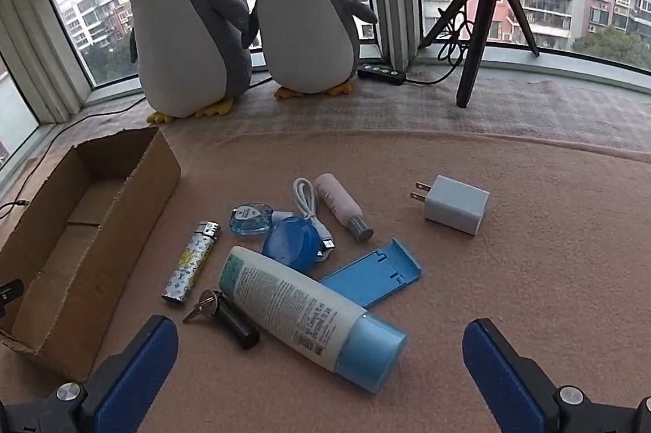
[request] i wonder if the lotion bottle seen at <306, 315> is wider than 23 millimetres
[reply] yep
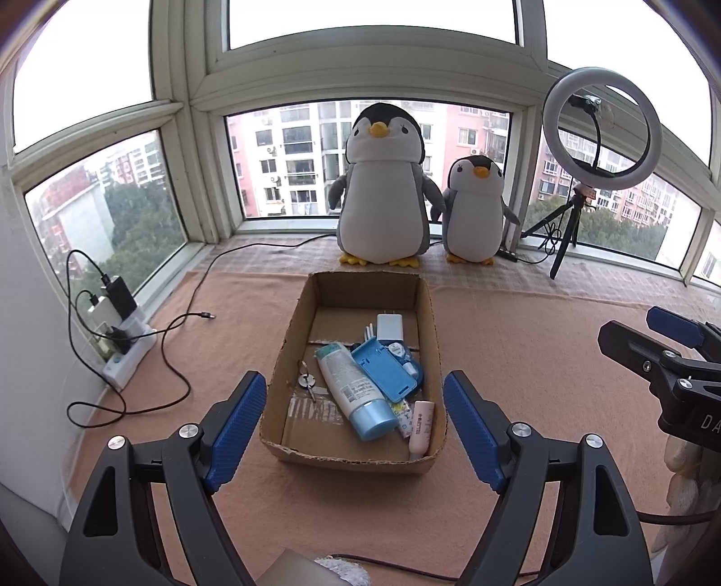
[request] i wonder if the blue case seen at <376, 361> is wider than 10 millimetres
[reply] yep
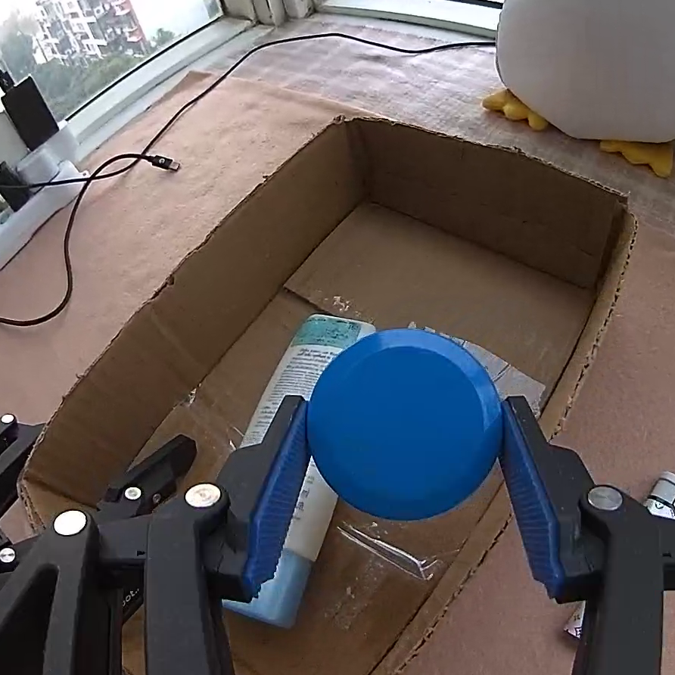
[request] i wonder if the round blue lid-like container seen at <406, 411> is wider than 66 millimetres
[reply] nope
